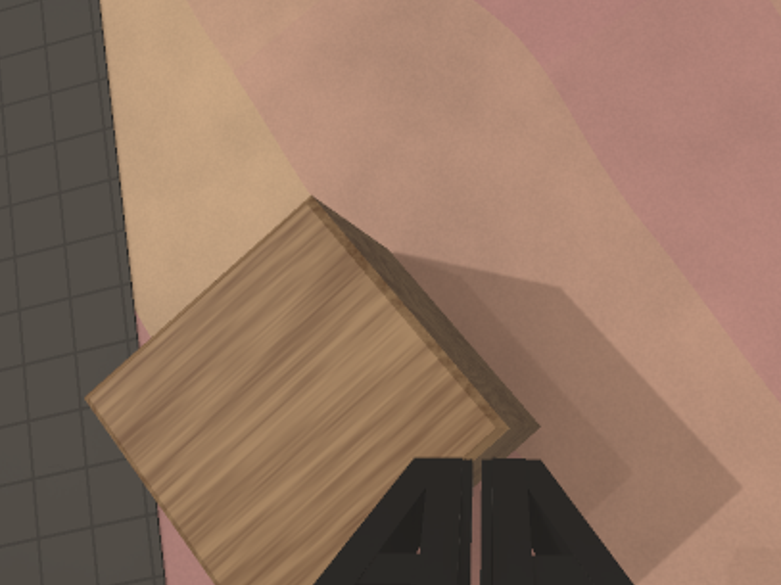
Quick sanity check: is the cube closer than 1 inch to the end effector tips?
No.
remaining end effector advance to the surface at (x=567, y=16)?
About 5.4 inches.
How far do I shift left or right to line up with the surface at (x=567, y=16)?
0.8 inches to the right.
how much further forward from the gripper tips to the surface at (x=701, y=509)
About 2.6 inches.
